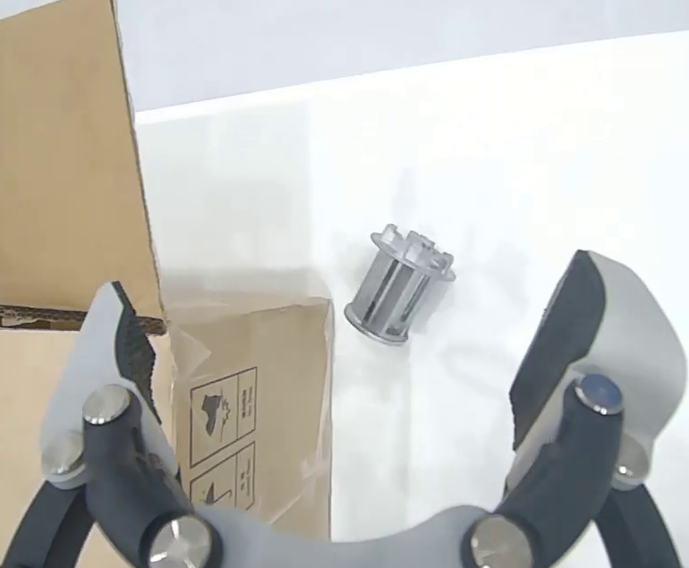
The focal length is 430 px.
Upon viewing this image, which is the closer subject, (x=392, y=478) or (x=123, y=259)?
(x=123, y=259)

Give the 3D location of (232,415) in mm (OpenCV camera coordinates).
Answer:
(-51, 61, 209)

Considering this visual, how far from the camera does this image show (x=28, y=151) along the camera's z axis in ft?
0.542

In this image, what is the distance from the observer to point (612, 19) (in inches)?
29.63

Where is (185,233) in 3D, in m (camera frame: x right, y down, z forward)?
(-0.137, -0.040, 0.376)

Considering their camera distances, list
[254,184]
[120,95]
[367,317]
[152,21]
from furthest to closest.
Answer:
[152,21] → [254,184] → [367,317] → [120,95]

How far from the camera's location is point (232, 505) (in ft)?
0.695

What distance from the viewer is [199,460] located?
18.8cm

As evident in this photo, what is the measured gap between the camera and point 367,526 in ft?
1.058

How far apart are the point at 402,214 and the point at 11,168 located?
216 mm

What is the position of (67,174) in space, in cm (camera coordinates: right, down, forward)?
(-10.4, -4.0, 16.2)

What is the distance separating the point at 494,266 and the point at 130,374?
9.11 inches

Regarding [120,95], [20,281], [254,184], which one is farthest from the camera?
[254,184]

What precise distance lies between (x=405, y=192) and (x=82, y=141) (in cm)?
19.9

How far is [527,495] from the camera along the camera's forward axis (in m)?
0.068

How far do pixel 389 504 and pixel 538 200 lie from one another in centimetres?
23.0

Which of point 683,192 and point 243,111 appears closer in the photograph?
point 683,192

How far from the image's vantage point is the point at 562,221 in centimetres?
25.9

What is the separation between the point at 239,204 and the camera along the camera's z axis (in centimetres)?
35.3

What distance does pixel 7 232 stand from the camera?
0.607 ft

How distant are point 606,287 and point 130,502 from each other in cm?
9.2

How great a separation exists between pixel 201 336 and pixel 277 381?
0.073 metres

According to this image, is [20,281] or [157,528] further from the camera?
[20,281]
